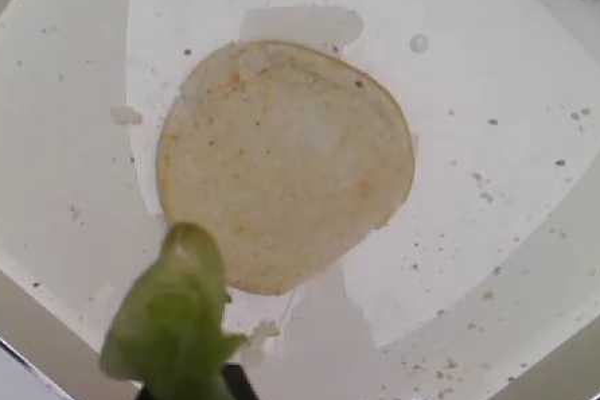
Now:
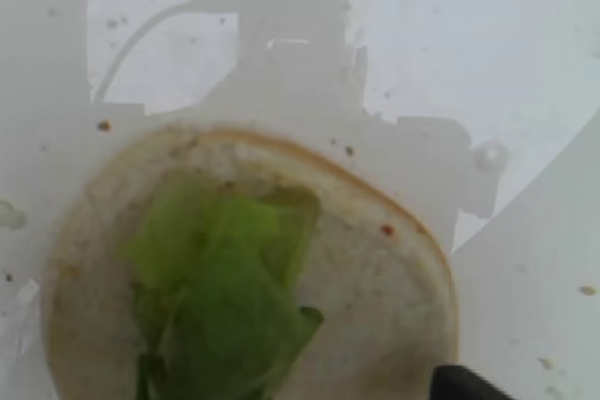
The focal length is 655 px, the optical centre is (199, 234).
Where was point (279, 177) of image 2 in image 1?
[293, 58]
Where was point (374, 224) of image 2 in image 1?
[351, 81]
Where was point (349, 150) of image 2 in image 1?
[335, 48]
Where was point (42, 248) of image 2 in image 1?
[153, 136]
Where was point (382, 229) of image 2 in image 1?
[356, 84]
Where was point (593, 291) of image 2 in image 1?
[496, 122]
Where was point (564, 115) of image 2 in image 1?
[457, 10]
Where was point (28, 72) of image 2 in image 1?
[142, 24]
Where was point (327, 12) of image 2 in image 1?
out of view
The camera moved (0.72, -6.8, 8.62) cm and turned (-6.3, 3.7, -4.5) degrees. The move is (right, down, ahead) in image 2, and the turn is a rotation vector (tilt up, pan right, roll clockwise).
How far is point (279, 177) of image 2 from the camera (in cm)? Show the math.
Match in image 1: (293, 58)
Lens distortion: small
Corrected for the turn = (293, 58) rotated by (6.3, -3.7, 4.5) degrees = (269, -13)
Shift in y = -13 - 177 = -190 px
Pixels from centre = -13 - 234 = -247 px
Depth = (focal length * move down - pixels from centre * move ahead) / shift = (655 * (-6.8) - (-247) * 8.62) / (-190) = (-4454 - (-2129.14)) / (-190) = -2324.86 / (-190) = 12.2 cm
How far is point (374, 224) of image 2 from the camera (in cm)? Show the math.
Match in image 1: (351, 81)
Lens distortion: small
Corrected for the turn = (351, 81) rotated by (6.3, -3.7, 4.5) degrees = (326, 17)
Shift in y = 17 - 224 = -207 px
Pixels from centre = 17 - 234 = -217 px
Depth = (focal length * move down - pixels from centre * move ahead) / shift = (655 * (-6.8) - (-217) * 8.62) / (-207) = (-4454 - (-1870.54)) / (-207) = -2583.46 / (-207) = 12.5 cm
